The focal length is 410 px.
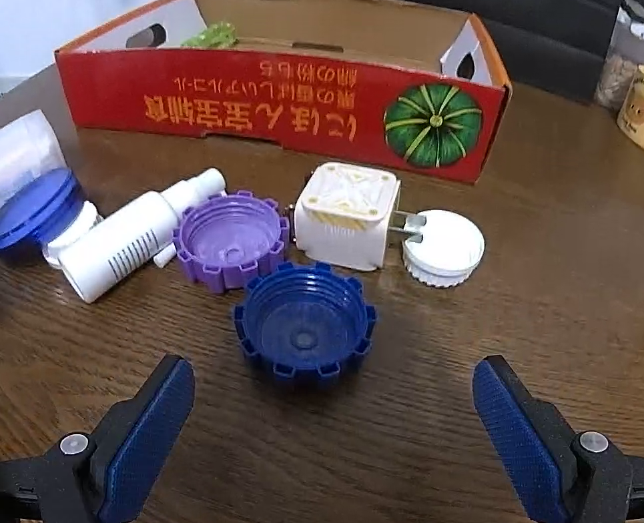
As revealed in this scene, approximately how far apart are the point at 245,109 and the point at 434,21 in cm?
24.9

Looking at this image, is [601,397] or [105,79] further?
[105,79]

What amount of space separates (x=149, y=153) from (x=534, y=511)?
0.284 meters

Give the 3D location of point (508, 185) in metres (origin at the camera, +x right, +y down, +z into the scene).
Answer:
(0.126, -0.050, 0.252)

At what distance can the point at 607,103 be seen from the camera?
15.03 inches

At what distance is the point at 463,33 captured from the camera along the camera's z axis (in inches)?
13.55

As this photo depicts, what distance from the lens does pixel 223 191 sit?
21.5 cm

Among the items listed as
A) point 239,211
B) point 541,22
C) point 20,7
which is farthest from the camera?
point 20,7

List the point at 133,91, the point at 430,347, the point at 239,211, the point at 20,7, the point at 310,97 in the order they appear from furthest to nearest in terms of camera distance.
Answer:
the point at 20,7
the point at 133,91
the point at 310,97
the point at 239,211
the point at 430,347

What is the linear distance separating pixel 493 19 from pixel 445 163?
0.263m

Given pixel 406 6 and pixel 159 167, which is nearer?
pixel 159 167

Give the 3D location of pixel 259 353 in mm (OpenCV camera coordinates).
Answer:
(-22, 32, 139)

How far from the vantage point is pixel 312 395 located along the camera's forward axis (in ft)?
0.494

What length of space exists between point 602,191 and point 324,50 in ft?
1.022

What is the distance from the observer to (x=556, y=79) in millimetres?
379

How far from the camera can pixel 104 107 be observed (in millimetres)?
266

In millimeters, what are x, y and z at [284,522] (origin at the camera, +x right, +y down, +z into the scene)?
(-13, 88, 117)

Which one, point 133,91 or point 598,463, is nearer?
point 598,463

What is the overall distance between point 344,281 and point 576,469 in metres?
0.114

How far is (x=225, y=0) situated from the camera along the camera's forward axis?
0.387 meters

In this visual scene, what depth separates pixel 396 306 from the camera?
181 millimetres

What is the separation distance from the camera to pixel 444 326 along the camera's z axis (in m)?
0.175

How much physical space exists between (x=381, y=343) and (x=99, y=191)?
19.3cm
